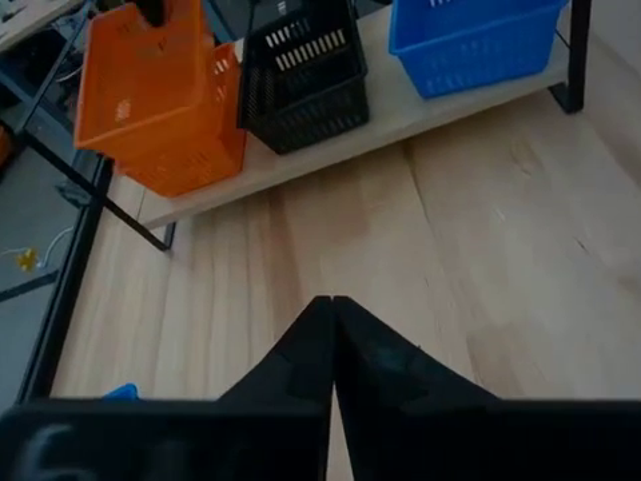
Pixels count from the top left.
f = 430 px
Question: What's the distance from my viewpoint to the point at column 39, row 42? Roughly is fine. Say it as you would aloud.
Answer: Three hundred twelve centimetres

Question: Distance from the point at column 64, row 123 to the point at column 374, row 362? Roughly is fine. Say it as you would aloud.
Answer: Three hundred eighteen centimetres

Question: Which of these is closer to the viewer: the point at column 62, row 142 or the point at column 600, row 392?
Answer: The point at column 600, row 392

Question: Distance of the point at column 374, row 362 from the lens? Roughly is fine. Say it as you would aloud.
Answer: Seven centimetres

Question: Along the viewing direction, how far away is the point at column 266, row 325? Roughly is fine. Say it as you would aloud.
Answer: Thirty-five centimetres

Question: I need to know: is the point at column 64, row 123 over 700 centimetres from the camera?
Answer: No

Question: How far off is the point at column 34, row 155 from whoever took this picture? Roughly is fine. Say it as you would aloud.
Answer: Three hundred six centimetres

